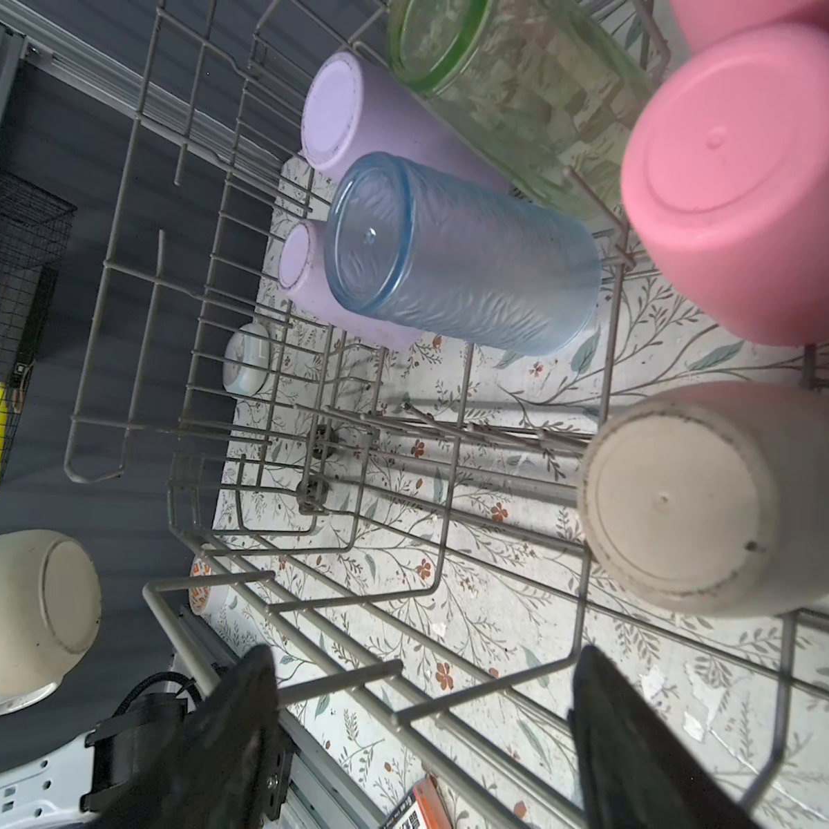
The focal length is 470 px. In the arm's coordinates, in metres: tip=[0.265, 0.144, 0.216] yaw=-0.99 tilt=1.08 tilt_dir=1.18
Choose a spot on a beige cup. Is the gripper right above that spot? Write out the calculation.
Beige cup: at (732, 494)
Where the gripper would land: (722, 617)
Error right in the picture ≈ 0.049 m
Error up in the picture ≈ 0.033 m
Picture right, in the arm's axes = (cos(yaw), sin(yaw)) = (cos(-0.99), sin(-0.99)) = (0.549, -0.836)
Picture up, in the arm's axes = (-sin(yaw), cos(yaw)) = (0.836, 0.549)
Move = error right × picture right + error up × picture up = 0.049 × (0.549, -0.836) + 0.033 × (0.836, 0.549) = (0.054, -0.023) m
Target = tip + move = (0.265, 0.144) + (0.054, -0.023) = (0.319, 0.121) m
Length of the move = √(0.054² + (-0.023)²) = 0.059 m
Lined up (within 0.02 m)? 0.059 ≥ 0.02, so no
